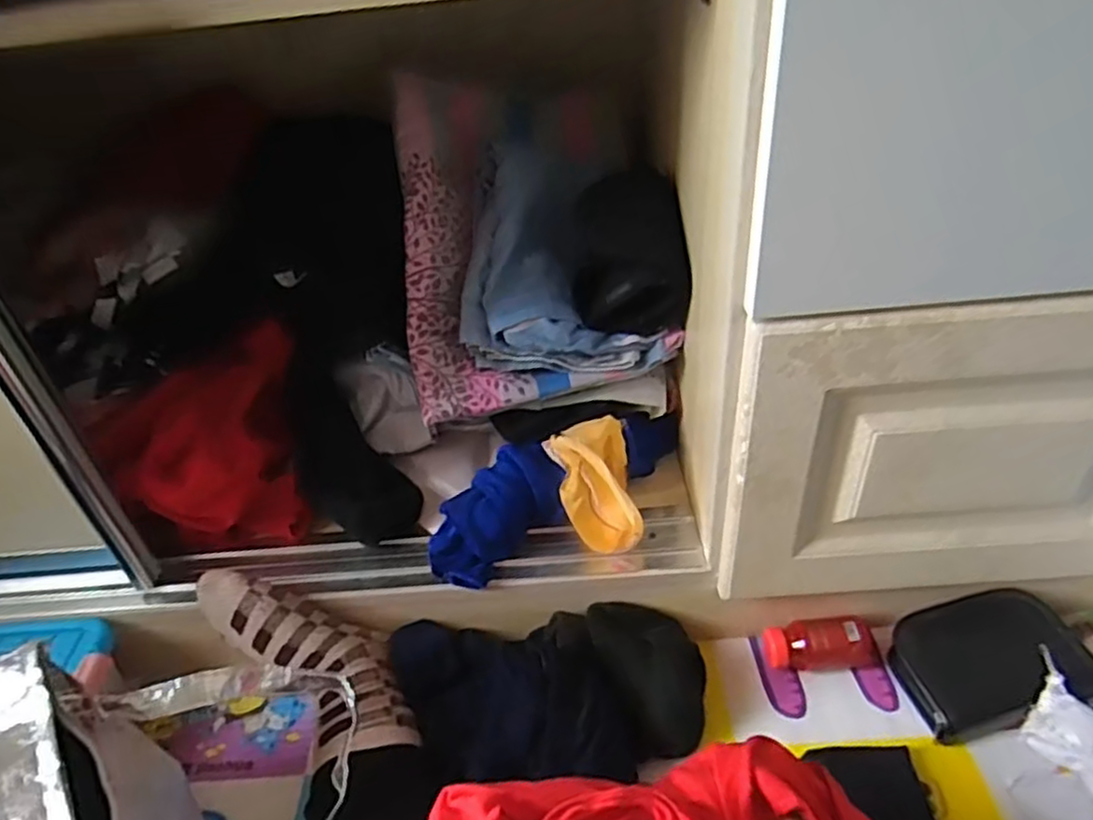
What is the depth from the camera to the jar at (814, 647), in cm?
69.2
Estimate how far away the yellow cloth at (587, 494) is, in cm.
71.7
